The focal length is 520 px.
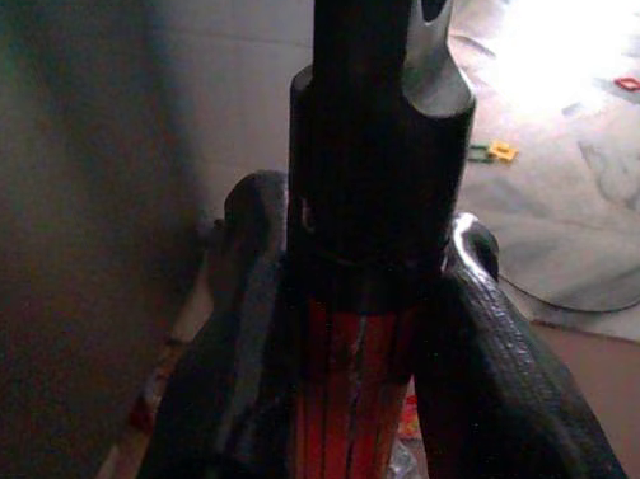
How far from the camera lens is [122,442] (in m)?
0.815

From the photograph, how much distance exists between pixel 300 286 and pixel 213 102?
2.665 ft

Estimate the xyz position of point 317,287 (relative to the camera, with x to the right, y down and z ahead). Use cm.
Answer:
(0.0, 0.7, 7.7)

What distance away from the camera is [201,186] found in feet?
3.157

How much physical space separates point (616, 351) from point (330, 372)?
1029 millimetres

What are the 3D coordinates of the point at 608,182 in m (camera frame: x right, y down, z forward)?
(0.725, -0.144, 1.295)

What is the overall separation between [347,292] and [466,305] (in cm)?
1.8

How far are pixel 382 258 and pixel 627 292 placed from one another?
1152 millimetres

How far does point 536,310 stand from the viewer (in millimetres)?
1005

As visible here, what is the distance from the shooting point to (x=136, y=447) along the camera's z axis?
0.811 m

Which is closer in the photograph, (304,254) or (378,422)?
(304,254)

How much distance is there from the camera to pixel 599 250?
1.124 m

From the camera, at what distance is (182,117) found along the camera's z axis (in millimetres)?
873

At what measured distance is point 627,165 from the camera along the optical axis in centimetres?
134.4

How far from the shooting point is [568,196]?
1253 millimetres

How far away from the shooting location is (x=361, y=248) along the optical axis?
0.070 meters

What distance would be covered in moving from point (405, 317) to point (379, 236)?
0.017 m

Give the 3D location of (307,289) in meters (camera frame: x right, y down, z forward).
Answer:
(-0.002, 0.007, 0.079)

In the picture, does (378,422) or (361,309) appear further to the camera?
(378,422)
